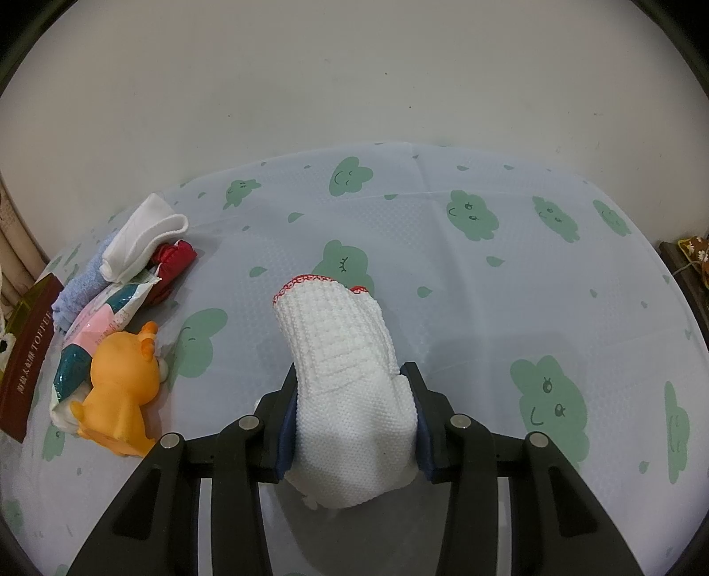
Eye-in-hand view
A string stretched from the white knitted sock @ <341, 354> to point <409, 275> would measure 7.5 cm.
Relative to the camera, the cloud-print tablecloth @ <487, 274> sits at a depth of 14.5 cm.
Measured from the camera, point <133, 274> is 13.8 cm away.
